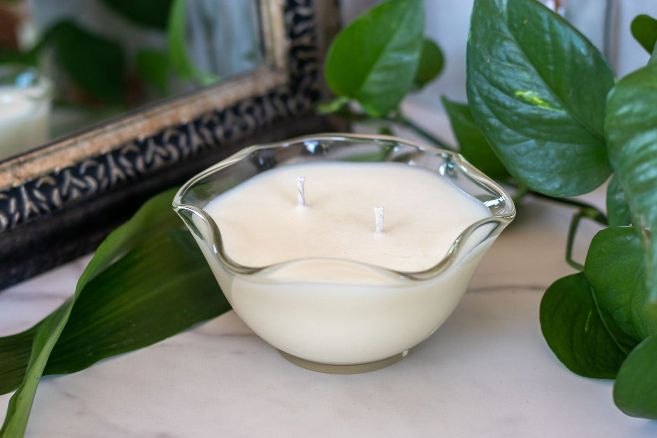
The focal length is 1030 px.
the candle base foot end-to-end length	5.3 cm
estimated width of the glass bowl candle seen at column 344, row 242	11.8 cm
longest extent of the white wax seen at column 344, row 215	11.7 cm
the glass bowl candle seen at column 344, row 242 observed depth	41.6 cm
